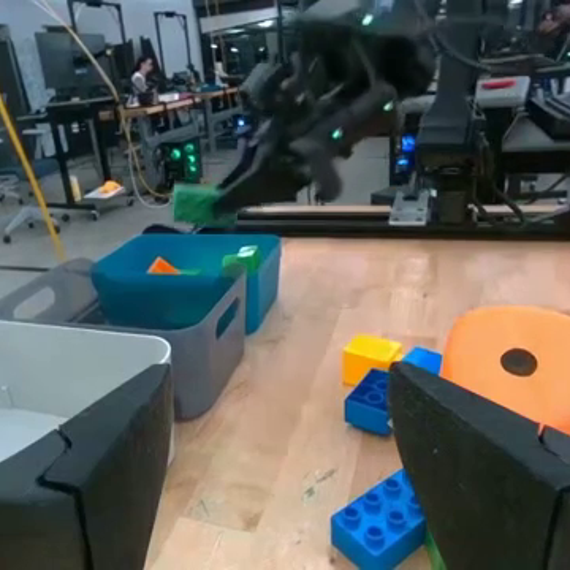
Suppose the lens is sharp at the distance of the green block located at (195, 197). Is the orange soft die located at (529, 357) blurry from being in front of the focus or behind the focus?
In front of the focus
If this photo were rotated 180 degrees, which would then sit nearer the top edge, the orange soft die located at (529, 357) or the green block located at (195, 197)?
The orange soft die
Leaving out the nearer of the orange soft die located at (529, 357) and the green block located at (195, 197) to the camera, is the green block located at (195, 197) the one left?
Yes
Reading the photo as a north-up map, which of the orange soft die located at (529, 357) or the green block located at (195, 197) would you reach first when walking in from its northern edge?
The green block
